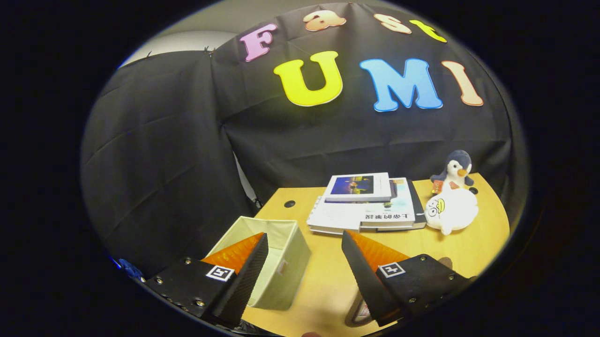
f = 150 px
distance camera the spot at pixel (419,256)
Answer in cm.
6.7cm
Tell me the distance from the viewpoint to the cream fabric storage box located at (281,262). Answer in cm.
24.7cm
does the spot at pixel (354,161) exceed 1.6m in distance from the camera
no
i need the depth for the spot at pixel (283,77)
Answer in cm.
62.5cm
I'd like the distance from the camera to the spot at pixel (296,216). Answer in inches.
23.8in
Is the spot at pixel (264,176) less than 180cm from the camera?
yes
